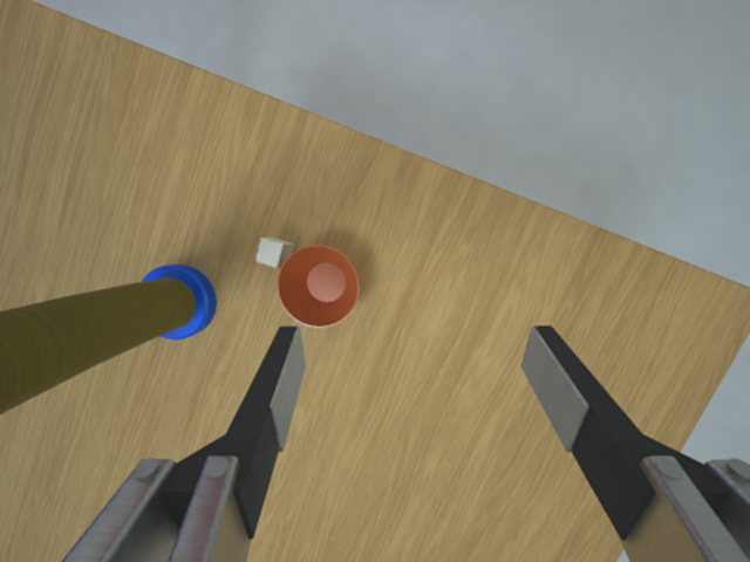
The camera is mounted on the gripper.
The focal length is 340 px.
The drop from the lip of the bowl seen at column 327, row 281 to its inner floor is 1.6 inches.
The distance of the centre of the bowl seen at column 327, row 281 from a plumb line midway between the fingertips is 3.7 inches.
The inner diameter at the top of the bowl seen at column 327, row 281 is 3.4 inches.
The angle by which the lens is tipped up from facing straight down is 8°.
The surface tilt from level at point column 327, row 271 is 0°.
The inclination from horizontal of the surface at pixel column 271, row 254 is 0°.
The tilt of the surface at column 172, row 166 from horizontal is 0°.
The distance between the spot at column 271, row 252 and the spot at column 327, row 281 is 2.9 inches.
